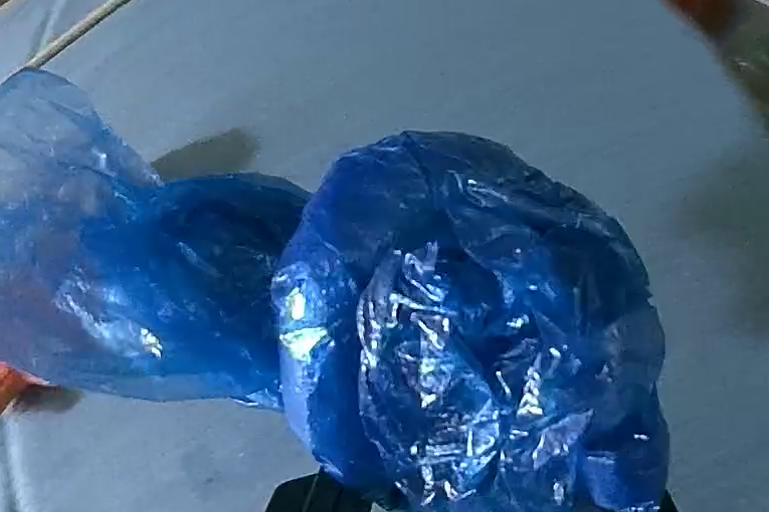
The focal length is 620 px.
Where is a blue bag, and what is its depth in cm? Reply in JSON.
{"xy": [472, 344], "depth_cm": 8.0}
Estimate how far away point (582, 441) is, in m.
0.080
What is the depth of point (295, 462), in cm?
19.7
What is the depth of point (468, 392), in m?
0.080
